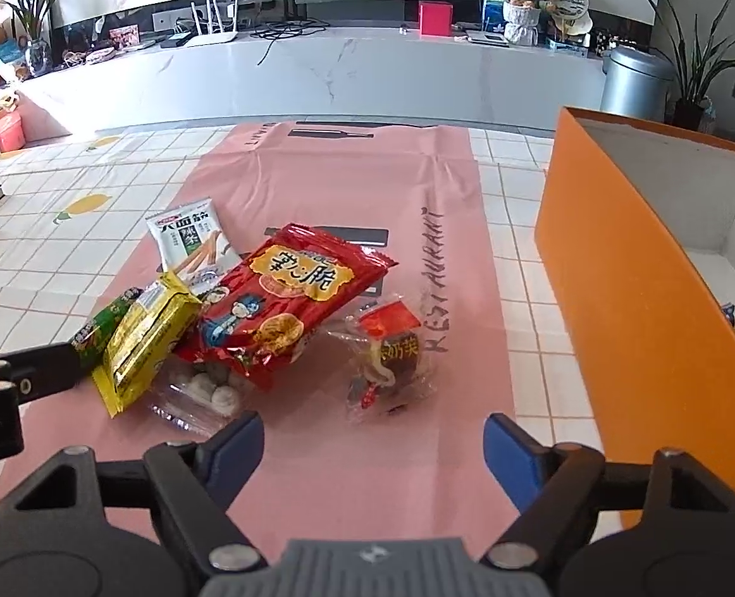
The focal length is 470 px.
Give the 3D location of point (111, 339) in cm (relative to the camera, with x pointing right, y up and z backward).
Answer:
(-16.0, -2.5, -26.5)

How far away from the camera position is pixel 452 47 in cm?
148.0

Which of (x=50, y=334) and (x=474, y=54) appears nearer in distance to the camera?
(x=50, y=334)

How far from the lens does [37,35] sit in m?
1.513

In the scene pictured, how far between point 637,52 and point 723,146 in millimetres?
1386

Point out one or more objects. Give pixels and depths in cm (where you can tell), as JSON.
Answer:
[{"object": "orange box", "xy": [636, 288], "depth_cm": 20.6}, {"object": "small clear pack", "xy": [389, 363]}]

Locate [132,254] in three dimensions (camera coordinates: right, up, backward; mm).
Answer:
(-196, 37, -361)

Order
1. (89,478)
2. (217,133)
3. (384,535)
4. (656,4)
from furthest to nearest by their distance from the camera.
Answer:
(656,4) > (217,133) > (384,535) > (89,478)

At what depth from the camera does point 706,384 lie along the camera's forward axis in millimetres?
145

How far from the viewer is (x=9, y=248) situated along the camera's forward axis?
1.241 ft

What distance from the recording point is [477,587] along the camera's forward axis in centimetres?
4.8

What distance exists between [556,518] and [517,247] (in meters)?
0.327

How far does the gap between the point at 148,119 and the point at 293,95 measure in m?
0.619

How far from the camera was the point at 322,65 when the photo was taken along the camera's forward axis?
1.548 meters

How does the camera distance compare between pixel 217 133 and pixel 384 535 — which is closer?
pixel 384 535

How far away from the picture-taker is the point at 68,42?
168.9 cm

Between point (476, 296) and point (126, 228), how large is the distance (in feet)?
1.019

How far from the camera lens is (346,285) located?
258mm
